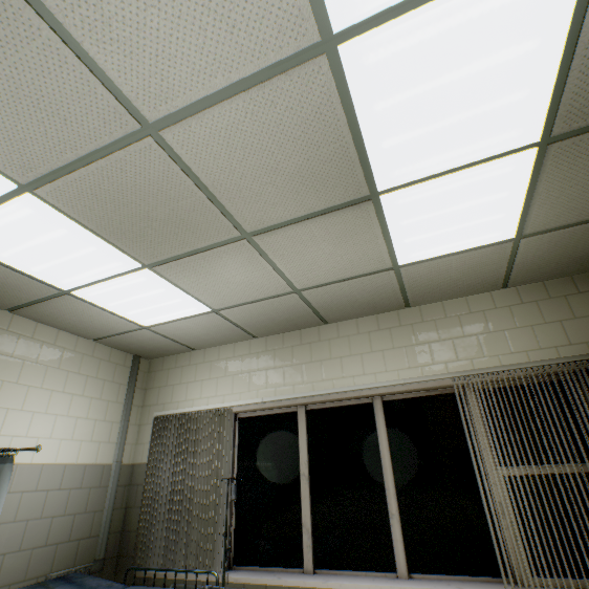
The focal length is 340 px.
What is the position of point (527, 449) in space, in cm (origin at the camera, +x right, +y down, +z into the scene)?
(201, 133, 283)

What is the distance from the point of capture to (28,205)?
2.27 m

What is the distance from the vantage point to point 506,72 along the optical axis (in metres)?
1.60

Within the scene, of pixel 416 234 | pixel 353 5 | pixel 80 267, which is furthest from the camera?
pixel 80 267

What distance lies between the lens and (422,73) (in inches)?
62.9

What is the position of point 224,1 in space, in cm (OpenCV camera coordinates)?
(-27, -115, 134)

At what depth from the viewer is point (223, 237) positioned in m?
2.63

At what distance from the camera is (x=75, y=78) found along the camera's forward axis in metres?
1.57

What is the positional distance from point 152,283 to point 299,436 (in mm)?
2380

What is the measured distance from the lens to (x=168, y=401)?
474 centimetres

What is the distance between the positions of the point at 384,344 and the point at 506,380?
4.14 feet

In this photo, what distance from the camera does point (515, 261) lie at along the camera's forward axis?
309 cm

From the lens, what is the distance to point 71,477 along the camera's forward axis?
150 inches

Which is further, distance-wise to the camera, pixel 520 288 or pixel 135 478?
pixel 135 478

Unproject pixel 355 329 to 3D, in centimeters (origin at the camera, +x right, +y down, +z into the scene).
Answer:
(76, 43, 408)

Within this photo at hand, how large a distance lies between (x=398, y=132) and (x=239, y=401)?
344cm

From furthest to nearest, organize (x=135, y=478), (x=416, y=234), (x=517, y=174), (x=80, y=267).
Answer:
1. (x=135, y=478)
2. (x=80, y=267)
3. (x=416, y=234)
4. (x=517, y=174)

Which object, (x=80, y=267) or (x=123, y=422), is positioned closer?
(x=80, y=267)

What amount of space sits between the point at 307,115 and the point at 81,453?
14.4ft

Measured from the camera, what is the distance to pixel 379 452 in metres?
3.56

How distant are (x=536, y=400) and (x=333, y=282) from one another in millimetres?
2098

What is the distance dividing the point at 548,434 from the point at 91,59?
158 inches

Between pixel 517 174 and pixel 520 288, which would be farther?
pixel 520 288
